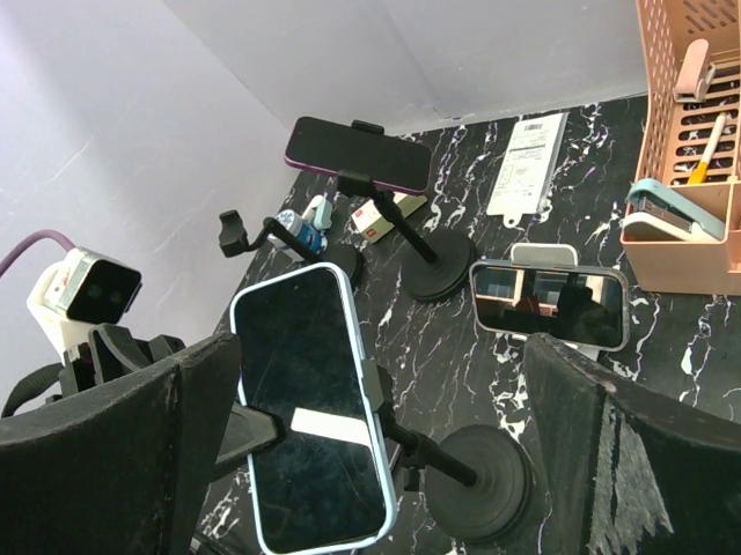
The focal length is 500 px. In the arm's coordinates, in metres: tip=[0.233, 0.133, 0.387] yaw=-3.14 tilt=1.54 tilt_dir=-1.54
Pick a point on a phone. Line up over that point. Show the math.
Phone: pixel (331, 147)
Where the gripper would land: (647, 541)
Offset right in the picture ≈ -0.157 m
Offset up in the picture ≈ 0.343 m
Picture right, in the arm's axes = (cos(yaw), sin(yaw)) = (cos(-3.14), sin(-3.14)) = (-1.000, -0.002)
Picture up, in the arm's axes = (-sin(yaw), cos(yaw)) = (0.002, -1.000)
Move = offset right × picture right + offset up × picture up = -0.157 × (-1.000, -0.002) + 0.343 × (0.002, -1.000) = (0.158, -0.343) m
Target = tip + move = (0.233, 0.133) + (0.158, -0.343) = (0.391, -0.210) m
Length of the move = √(0.158² + (-0.343)²) = 0.378 m
Already lined up (within 0.02 m)? 0.378 ≥ 0.02, so no
